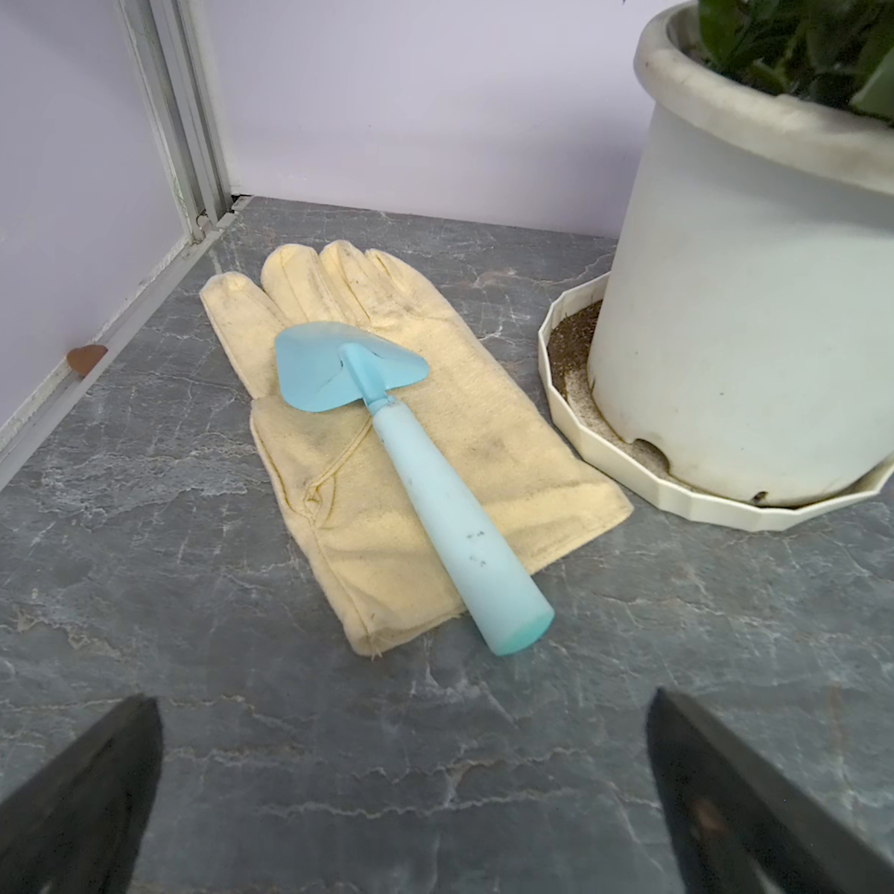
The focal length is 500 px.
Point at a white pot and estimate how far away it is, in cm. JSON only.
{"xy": [843, 262], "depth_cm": 14.0}
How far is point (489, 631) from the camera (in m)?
0.170
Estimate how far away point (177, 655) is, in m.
0.184
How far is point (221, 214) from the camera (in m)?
0.436
